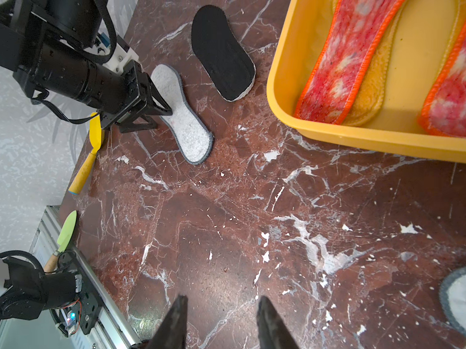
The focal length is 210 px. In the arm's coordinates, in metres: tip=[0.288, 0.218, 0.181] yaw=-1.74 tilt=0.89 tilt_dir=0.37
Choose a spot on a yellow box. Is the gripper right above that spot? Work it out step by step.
Yellow box: pixel (394, 134)
Spot straight below the gripper: (302, 271)
Offset right in the picture: about 0.090 m
Offset up in the picture: about 0.101 m
Picture right, in the arm's axes = (cos(yaw), sin(yaw)) = (cos(-1.74), sin(-1.74)) = (-0.168, -0.986)
Picture up, in the arm's axes = (-sin(yaw), cos(yaw)) = (0.986, -0.168)
Move = offset right * picture right + offset up * picture up = 0.090 * (-0.168, -0.986) + 0.101 * (0.986, -0.168) = (0.084, -0.106) m
Target = tip + move = (0.288, 0.218) + (0.084, -0.106) = (0.372, 0.112) m
Distance to move = sqrt(0.084^2 + (-0.106)^2) = 0.135 m
Lined up (within 0.02 m)? 0.135 >= 0.02, so no
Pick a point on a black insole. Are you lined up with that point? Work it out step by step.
Black insole: pixel (227, 63)
Spot straight below the gripper: (302, 271)
Offset right in the picture: about -0.085 m
Offset up in the picture: about 0.295 m
Picture right, in the arm's axes = (cos(yaw), sin(yaw)) = (cos(-1.74), sin(-1.74)) = (-0.168, -0.986)
Picture up, in the arm's axes = (-sin(yaw), cos(yaw)) = (0.986, -0.168)
Move = offset right * picture right + offset up * picture up = -0.085 * (-0.168, -0.986) + 0.295 * (0.986, -0.168) = (0.305, 0.034) m
Target = tip + move = (0.288, 0.218) + (0.305, 0.034) = (0.593, 0.252) m
Distance to move = sqrt(0.305^2 + 0.034^2) = 0.307 m
Lined up (within 0.02 m)? 0.307 >= 0.02, so no
